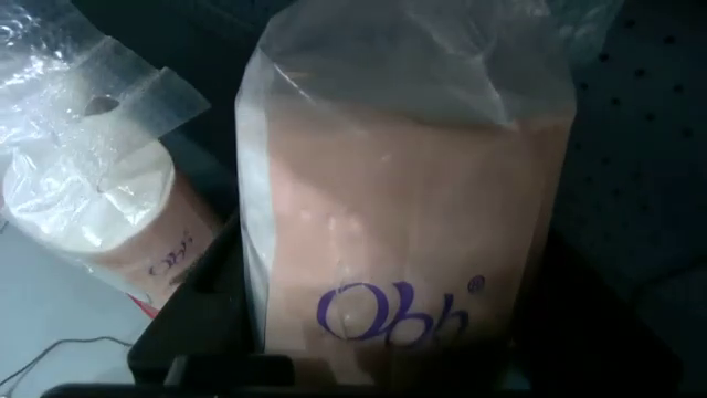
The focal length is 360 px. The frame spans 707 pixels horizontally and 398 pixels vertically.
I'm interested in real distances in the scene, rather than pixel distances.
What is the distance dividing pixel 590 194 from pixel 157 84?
0.364 meters

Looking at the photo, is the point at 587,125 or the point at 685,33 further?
the point at 587,125

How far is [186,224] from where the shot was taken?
0.625 feet

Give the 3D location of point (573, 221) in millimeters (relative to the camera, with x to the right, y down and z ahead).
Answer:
(226, 23, 368)

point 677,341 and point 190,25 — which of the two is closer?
point 677,341

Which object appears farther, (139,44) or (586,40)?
(139,44)

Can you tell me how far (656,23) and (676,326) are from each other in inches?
11.21

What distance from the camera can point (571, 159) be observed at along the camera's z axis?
12.86 inches

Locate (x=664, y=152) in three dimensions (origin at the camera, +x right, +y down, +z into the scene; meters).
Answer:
(0.241, -0.037, 0.280)

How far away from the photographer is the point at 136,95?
0.207m

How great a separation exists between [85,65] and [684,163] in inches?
16.34

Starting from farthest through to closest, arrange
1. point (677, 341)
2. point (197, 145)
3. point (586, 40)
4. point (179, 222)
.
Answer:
point (197, 145) → point (677, 341) → point (586, 40) → point (179, 222)

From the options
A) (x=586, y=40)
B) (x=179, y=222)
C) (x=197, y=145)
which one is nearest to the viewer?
(x=179, y=222)

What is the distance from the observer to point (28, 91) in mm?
193

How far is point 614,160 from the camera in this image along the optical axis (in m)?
0.305

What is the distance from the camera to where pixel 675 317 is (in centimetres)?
35.1

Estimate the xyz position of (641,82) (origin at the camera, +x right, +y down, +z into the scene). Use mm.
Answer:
(206, -83, 258)

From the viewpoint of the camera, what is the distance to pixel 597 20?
24.6 cm

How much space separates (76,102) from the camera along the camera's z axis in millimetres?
196

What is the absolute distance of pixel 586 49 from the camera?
262 millimetres

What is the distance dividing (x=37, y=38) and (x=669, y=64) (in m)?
0.390

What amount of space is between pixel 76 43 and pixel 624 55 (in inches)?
13.95

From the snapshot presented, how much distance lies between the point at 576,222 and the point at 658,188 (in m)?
0.080
